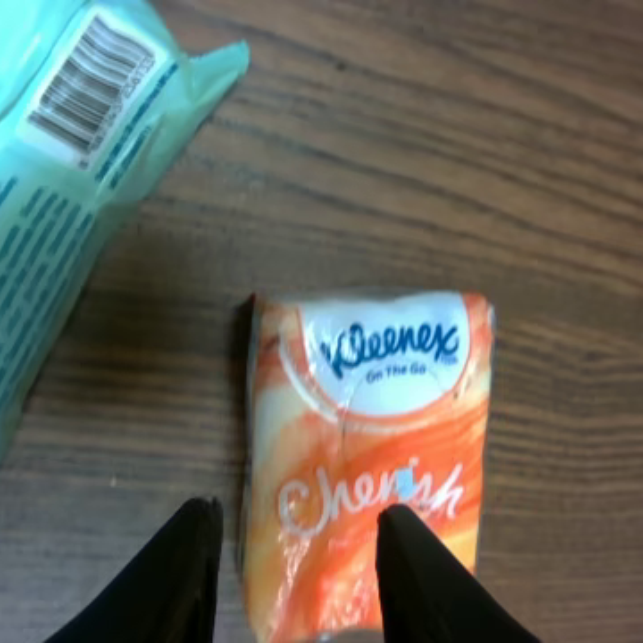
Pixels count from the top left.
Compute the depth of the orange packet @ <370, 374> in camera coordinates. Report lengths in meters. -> Around 0.117 m.
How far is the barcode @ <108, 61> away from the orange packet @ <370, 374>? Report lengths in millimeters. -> My estimate is 77 mm.
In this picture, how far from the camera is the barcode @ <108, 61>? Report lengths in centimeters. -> 10.6 cm from the camera.
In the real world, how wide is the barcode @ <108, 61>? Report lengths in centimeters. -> Close to 1.3 cm.
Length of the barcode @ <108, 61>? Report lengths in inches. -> That's around 0.9 in.
